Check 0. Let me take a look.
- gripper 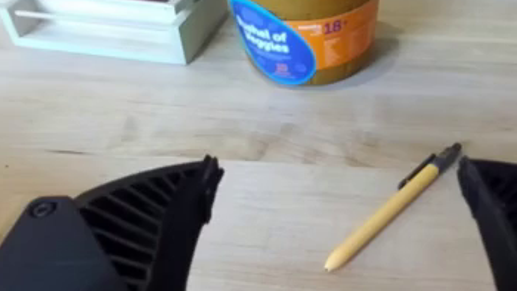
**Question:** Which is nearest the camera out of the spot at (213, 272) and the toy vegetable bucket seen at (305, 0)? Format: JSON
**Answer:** {"estimate": "spot at (213, 272)"}

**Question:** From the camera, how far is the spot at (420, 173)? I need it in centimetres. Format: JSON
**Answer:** {"estimate_cm": 37}

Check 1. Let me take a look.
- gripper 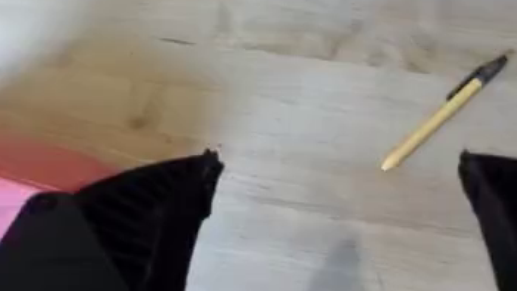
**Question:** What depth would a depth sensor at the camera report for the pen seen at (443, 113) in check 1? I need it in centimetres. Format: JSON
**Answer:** {"estimate_cm": 44}

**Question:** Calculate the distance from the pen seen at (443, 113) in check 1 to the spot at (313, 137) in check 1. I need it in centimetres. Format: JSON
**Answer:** {"estimate_cm": 11}

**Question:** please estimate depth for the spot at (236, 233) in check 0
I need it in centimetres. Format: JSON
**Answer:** {"estimate_cm": 36}

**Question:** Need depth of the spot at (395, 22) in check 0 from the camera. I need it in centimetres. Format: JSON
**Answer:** {"estimate_cm": 54}

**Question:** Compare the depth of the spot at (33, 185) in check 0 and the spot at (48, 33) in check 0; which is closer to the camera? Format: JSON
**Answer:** {"estimate": "spot at (33, 185) in check 0"}

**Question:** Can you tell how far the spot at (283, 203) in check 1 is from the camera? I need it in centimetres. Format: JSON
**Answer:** {"estimate_cm": 45}

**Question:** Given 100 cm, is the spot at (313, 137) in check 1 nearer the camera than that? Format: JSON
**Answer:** {"estimate": true}

